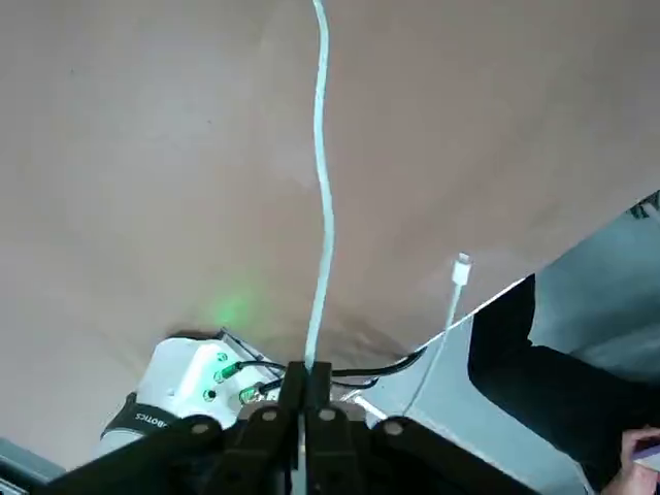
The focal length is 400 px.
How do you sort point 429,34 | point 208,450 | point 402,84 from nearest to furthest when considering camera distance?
1. point 208,450
2. point 429,34
3. point 402,84

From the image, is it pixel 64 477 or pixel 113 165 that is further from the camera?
pixel 113 165

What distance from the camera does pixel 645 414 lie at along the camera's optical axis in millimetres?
756

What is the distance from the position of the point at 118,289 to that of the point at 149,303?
0.048 metres

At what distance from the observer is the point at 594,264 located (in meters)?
1.196

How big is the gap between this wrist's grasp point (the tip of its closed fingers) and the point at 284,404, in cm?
3.9

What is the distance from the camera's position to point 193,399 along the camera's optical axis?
0.512m

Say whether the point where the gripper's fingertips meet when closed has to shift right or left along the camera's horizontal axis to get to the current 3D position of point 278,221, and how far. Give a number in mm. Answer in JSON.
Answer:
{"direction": "left", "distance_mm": 51}

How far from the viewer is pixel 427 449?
0.093 meters

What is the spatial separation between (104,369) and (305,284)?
441 millimetres

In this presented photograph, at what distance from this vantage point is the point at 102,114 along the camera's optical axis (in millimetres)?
419

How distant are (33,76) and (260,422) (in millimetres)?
478

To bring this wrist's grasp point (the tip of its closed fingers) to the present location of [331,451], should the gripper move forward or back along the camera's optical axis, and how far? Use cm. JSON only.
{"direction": "back", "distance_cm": 6.8}

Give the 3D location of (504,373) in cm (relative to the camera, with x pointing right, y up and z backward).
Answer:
(37.3, -26.0, -85.7)

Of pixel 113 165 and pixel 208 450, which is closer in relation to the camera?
pixel 208 450

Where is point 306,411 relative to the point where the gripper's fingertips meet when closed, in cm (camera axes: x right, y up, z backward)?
(0.1, 0.4, 4.0)

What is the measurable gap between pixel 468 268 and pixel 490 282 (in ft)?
0.097

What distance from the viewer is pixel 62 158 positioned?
0.460 m

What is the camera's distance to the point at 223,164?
1.388ft

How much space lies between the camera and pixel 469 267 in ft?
1.417

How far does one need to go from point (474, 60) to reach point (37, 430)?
1086 millimetres

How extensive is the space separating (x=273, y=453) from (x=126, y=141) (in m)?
0.429

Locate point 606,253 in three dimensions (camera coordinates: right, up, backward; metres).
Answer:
(0.810, 0.000, -1.167)

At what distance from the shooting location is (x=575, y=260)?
1.201 metres

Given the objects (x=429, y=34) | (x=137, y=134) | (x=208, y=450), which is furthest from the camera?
(x=137, y=134)

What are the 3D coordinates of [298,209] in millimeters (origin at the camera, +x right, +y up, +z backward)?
(-36, 47, -435)

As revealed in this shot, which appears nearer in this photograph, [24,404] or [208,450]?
[208,450]
